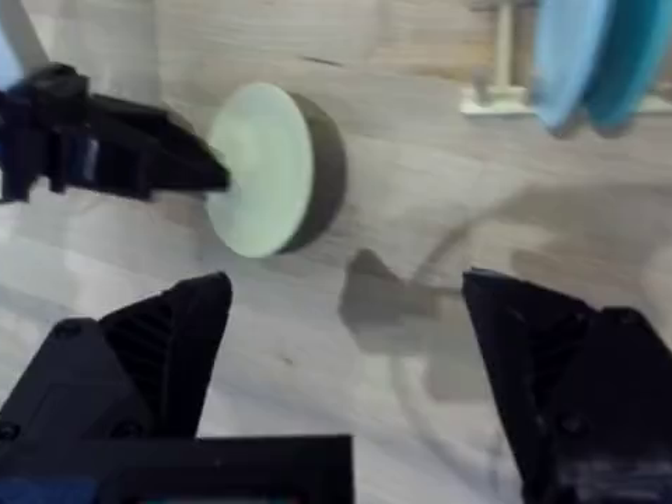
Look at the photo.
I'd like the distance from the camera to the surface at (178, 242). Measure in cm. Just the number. 39.4
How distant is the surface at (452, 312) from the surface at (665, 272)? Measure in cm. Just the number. 12.5
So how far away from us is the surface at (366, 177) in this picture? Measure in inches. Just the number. 13.7
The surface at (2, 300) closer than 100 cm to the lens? yes
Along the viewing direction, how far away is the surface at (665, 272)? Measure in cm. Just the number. 29.6
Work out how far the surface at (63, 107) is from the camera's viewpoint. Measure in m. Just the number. 0.288
